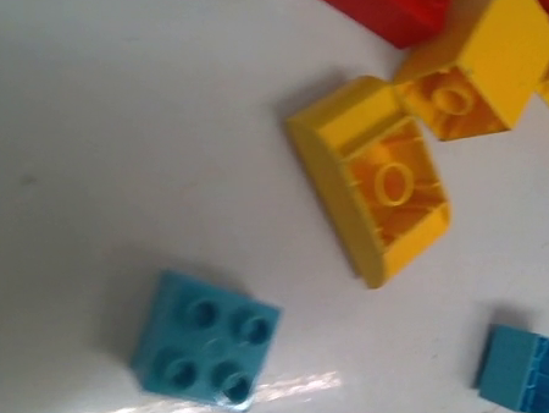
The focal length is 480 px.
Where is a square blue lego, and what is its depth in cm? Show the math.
Location: (206, 339)
Edge pixels: (144, 325), (262, 365)
Span in the image = √((262 - 144)² + (365 - 325)²) = 125 px
Real span ≈ 3.5 cm
Depth = focal length · real span / span in the image = 480 · 3.5 / 125 = 13.4 cm
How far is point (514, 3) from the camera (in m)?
0.147
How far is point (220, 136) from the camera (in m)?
0.143
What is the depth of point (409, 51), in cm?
16.9
